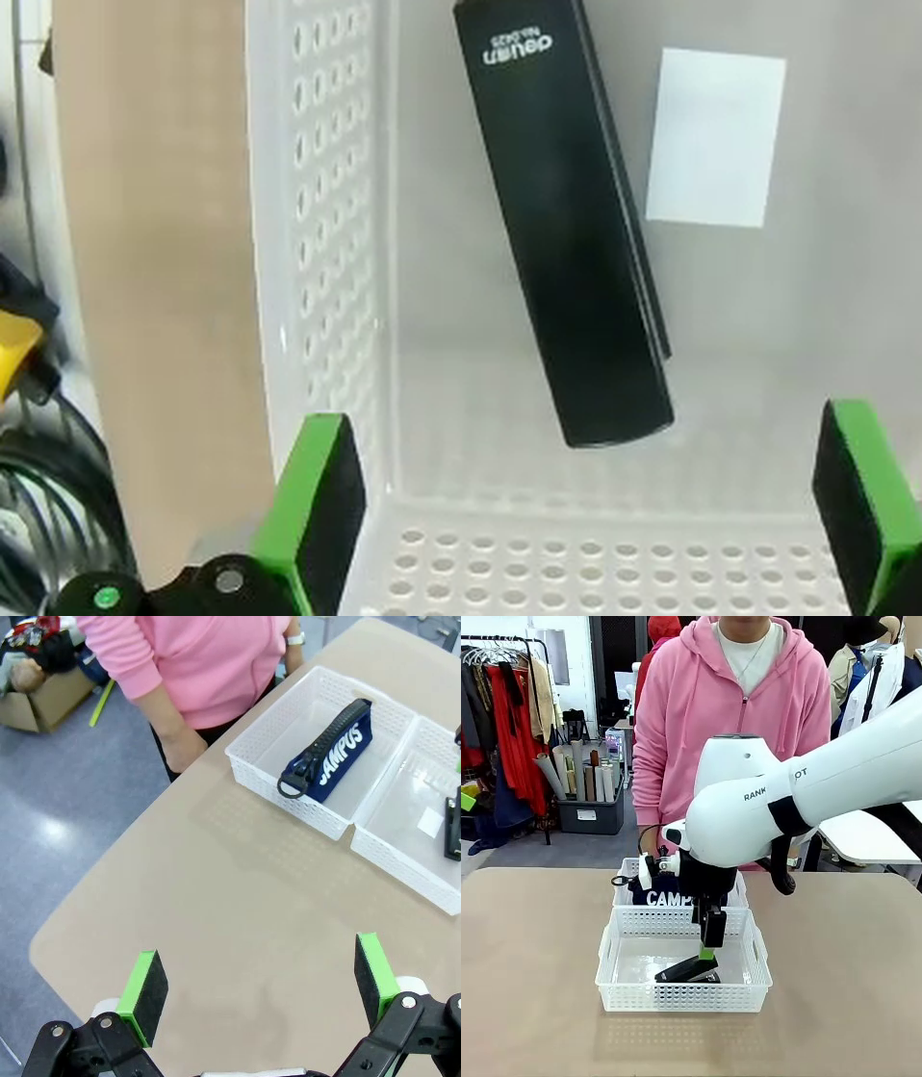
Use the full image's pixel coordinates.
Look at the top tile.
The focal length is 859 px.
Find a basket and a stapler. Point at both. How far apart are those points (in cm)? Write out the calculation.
Basket: pixel (329, 74), depth ≈ 19.8 cm
Stapler: pixel (565, 234), depth ≈ 19.9 cm
Offset across the image ≈ 6.8 cm
Depth offset = 19.9 - 19.8 = 0.1 cm
Straight-line distance = sqrt(offset across the image^2 + depth offset^2) = sqrt(6.8^2 + 0.1^2) = 6.8 cm
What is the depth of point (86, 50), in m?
0.24
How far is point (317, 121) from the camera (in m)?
0.19
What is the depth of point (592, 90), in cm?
19.5
